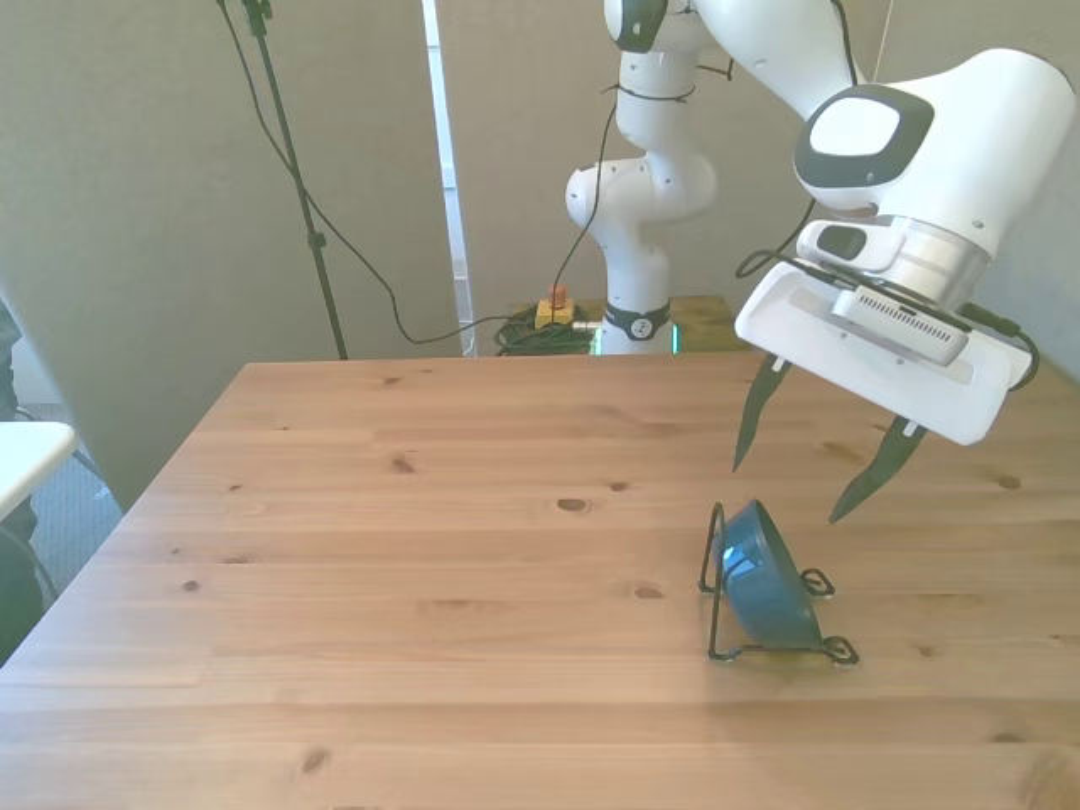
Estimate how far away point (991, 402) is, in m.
0.474
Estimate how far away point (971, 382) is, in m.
0.477
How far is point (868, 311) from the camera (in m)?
0.493
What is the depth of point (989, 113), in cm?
44.2
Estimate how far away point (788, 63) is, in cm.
64.3
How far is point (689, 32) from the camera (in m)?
0.779
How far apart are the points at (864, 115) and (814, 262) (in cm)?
11.6
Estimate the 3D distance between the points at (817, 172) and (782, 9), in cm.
20.5
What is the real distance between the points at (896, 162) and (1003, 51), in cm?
9.3
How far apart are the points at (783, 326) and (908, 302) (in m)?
0.086
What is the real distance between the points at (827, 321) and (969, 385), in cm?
10.7
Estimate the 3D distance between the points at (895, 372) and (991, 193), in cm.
13.4
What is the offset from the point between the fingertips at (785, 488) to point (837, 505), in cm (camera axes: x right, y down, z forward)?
3.6, 1.2, -1.4
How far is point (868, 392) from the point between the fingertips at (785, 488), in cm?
9.9
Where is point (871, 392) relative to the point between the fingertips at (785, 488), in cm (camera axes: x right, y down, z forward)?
5.0, -7.8, -4.0
